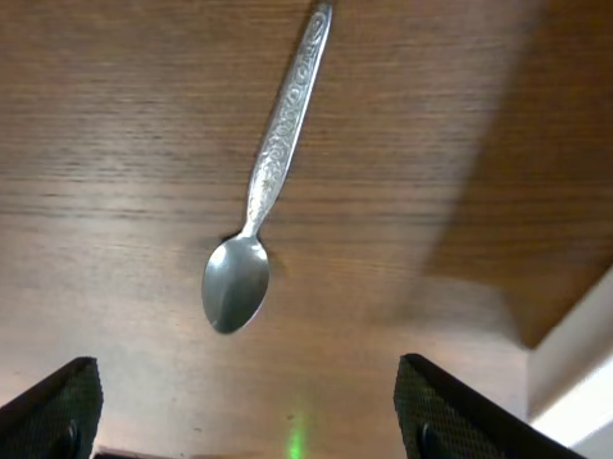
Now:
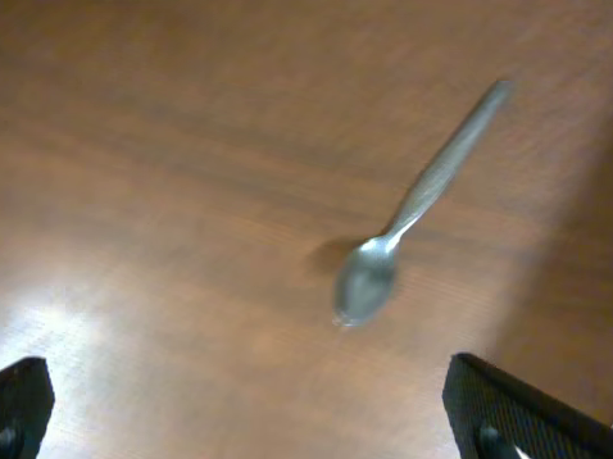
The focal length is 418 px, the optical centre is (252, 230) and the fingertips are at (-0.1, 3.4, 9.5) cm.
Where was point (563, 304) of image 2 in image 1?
[470, 255]
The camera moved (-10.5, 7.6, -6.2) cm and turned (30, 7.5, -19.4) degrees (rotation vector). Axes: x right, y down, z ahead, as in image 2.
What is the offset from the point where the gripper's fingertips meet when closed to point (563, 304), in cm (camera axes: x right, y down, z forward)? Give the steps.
Same point in image 1: (470, 255)
Lens distortion: small
Without the rotation = (470, 255) rotated by (-30, -7.5, 19.4) degrees = (382, 574)
Shift in y = 574 - 304 = 270 px
Pixels from centre = 574 - 230 = 344 px
Depth = (focal length * move down - pixels from centre * move ahead) / shift = (418 * 7.6 - 344 * (-6.2)) / 270 = (3176.8 - (-2132.8)) / 270 = 5309.6 / 270 = 19.7 cm
Right of the camera: about 14.9 cm
Down from the camera: about 3.5 cm
Offset = (right, down, depth) - fingertips = (14.9, 3.5, 19.7) - (-0.1, 3.4, 9.5) = (15.0, 0.1, 10.2) cm
If I closed now, would that point be between the fingertips? no
